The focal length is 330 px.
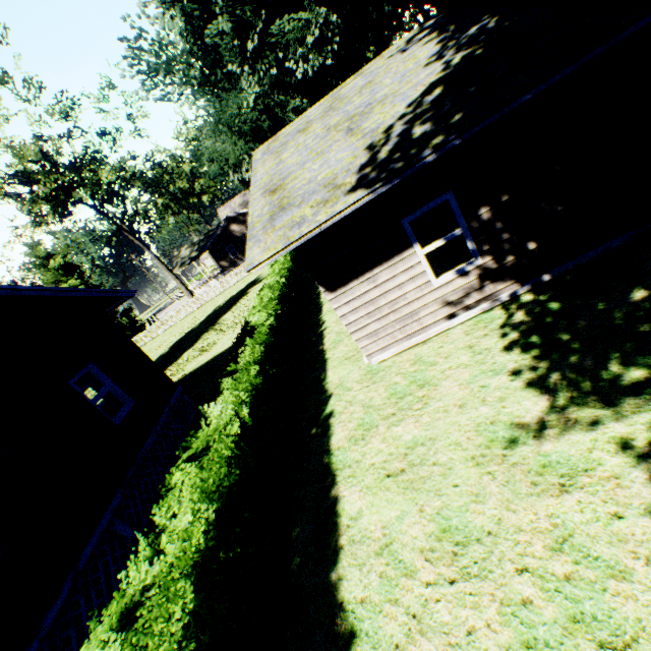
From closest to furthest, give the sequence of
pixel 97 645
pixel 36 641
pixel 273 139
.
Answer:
pixel 97 645 → pixel 36 641 → pixel 273 139

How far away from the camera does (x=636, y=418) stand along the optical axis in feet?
12.6

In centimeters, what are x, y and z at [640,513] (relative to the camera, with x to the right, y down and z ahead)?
(306, 182, 316)

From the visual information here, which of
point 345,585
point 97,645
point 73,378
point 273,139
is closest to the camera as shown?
point 97,645

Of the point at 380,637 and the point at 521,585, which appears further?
the point at 380,637

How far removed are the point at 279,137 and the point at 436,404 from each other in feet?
29.0

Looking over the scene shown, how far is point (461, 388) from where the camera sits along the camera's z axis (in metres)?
5.71

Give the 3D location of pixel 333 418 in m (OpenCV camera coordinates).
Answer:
(0.16, 2.01, 7.03)

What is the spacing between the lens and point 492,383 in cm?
540

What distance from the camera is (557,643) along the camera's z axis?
9.17 ft

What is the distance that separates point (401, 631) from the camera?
346 cm

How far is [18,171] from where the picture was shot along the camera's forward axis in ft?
84.0

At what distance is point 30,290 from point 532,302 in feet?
36.5

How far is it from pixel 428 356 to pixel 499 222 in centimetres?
296

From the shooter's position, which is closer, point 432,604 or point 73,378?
point 432,604

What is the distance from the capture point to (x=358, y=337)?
7484mm

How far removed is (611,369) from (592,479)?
5.61 ft

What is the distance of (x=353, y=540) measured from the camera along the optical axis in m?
4.56

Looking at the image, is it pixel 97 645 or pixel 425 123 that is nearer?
pixel 97 645

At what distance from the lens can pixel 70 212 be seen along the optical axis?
32.8 meters

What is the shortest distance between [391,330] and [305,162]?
4.19m

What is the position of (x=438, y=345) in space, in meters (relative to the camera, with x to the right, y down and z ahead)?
(2.45, 0.43, 7.03)

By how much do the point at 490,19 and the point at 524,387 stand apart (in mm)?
7104
